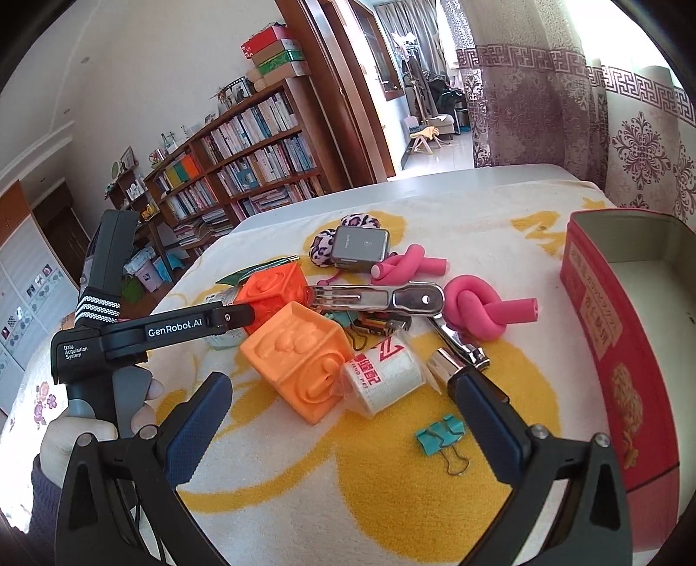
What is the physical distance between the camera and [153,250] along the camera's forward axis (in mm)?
2391

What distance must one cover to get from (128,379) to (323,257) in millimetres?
230

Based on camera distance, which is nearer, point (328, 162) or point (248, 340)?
point (248, 340)

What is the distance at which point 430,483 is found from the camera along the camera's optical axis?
114 mm

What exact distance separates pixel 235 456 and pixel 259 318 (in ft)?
0.37

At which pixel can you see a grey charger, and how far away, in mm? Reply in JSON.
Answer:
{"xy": [358, 246], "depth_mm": 263}

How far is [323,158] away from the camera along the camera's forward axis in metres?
1.21

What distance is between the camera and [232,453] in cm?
16.3

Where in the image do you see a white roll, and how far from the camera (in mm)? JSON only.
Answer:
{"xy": [385, 379], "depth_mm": 142}

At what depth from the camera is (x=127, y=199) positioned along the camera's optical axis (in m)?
1.81

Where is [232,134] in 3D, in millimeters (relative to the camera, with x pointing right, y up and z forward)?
(-644, 942, 1239)

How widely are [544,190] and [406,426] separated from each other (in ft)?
1.27

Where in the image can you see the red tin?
(618, 348)

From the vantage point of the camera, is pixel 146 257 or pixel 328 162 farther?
pixel 146 257

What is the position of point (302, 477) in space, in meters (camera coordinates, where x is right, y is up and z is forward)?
(-0.026, -0.112, 0.138)

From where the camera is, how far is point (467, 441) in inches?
4.89

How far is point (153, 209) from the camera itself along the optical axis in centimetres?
181.3

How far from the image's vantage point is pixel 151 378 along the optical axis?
0.505 ft

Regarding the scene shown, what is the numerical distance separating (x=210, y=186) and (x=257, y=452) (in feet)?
6.07

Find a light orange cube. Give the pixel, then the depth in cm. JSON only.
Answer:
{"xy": [300, 354], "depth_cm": 15.4}

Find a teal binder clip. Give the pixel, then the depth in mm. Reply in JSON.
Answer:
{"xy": [440, 437], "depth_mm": 126}

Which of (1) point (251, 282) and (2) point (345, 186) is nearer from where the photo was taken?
(1) point (251, 282)

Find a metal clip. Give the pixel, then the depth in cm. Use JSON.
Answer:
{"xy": [392, 297], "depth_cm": 18.1}
